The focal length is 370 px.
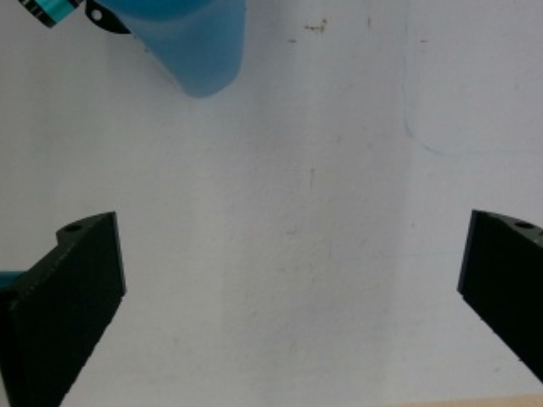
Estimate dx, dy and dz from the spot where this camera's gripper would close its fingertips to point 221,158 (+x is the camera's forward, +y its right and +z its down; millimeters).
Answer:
(129, -35, -38)

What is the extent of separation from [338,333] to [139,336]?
0.14 meters

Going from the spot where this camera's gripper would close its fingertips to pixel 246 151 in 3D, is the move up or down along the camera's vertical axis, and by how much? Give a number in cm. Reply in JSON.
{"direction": "up", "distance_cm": 4.3}

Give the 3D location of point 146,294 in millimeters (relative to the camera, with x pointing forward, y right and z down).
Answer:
(250, -87, 63)

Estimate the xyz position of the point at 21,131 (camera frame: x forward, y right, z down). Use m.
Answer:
(0.223, -0.159, -0.046)

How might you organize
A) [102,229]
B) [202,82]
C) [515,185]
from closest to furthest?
[102,229], [202,82], [515,185]

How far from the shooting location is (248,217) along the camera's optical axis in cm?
25.0

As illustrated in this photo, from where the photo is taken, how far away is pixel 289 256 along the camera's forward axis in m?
0.26

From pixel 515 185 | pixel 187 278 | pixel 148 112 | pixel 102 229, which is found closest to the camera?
pixel 102 229

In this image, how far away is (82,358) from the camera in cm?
7.5

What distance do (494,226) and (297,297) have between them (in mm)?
186

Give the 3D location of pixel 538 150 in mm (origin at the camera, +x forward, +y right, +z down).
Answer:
(271, 189, -38)

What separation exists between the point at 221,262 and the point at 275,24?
0.523 feet

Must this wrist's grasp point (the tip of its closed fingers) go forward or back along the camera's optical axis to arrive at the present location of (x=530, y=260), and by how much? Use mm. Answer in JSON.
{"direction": "back", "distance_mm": 32}

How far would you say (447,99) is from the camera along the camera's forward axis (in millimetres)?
256

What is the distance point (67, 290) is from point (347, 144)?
0.21 metres

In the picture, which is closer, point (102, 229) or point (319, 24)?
point (102, 229)

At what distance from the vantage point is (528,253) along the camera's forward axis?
81mm

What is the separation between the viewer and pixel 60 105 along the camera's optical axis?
0.733ft

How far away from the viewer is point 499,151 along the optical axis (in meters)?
0.27

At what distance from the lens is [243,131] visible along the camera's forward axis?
0.24m

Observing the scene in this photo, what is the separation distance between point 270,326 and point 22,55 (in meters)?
0.24

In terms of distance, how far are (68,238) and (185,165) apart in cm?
16.5

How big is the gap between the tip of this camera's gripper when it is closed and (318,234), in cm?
14.9

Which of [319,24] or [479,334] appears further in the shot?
[479,334]

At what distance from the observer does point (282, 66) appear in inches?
9.36

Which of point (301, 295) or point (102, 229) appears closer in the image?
point (102, 229)
